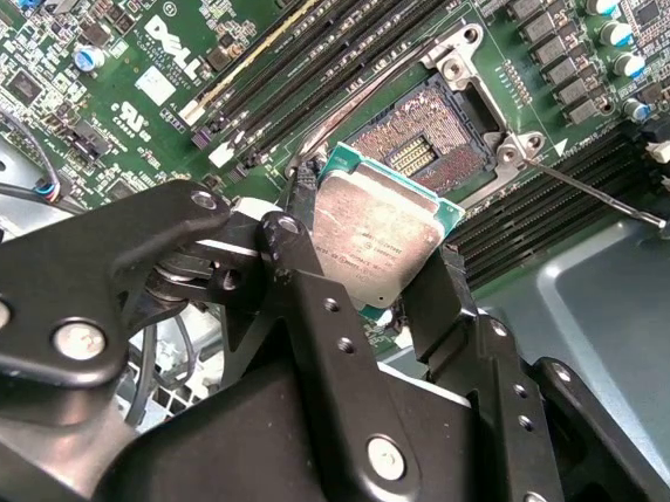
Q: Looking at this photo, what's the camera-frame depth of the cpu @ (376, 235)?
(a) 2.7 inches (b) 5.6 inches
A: b
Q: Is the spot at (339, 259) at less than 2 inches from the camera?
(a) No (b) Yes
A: a
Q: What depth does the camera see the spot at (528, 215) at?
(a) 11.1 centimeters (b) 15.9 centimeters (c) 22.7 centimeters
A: c
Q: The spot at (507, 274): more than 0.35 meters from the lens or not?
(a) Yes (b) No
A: b
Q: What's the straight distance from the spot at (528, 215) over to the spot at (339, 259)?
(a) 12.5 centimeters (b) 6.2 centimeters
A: a
